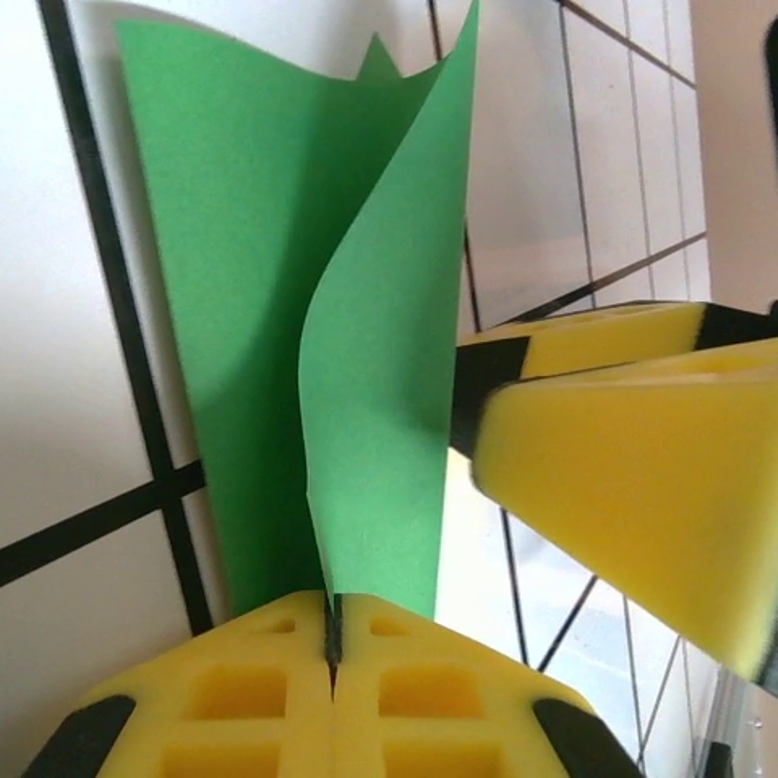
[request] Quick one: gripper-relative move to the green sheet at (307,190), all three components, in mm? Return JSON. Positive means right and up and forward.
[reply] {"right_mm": -4, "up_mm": 56, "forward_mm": 38}
